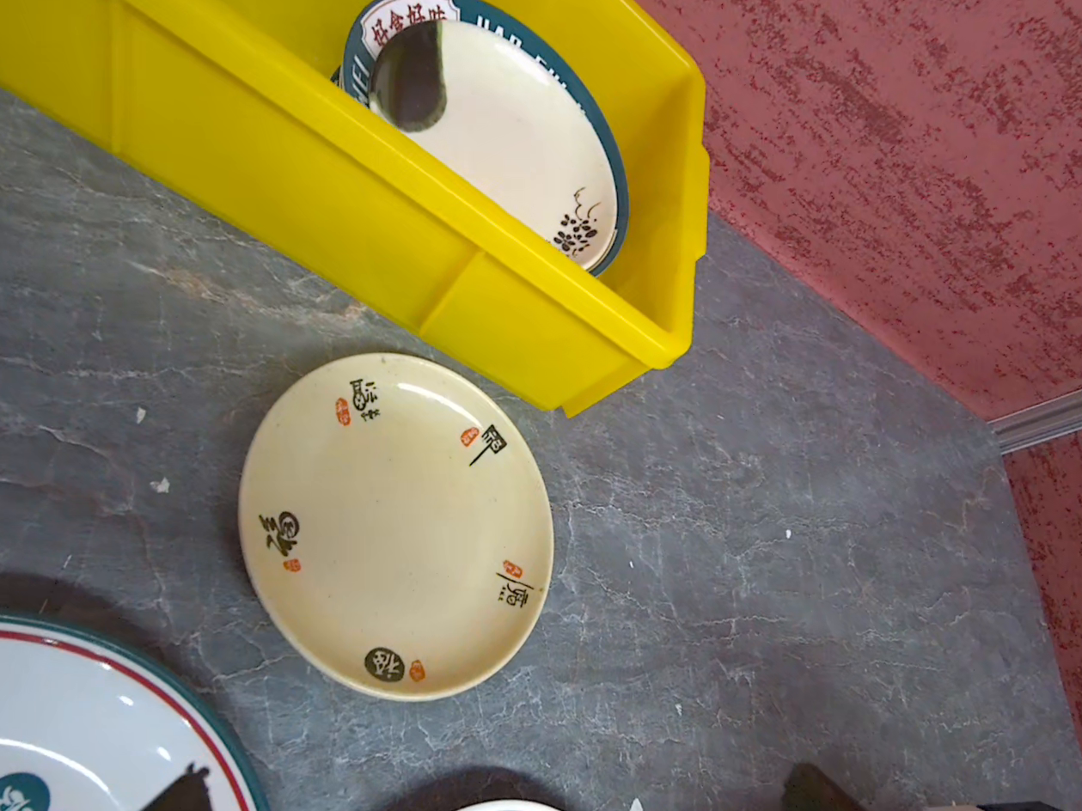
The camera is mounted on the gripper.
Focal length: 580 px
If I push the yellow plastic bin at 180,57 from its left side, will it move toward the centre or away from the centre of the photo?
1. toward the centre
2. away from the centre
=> 1. toward the centre
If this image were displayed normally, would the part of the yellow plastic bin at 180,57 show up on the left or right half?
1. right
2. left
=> 2. left
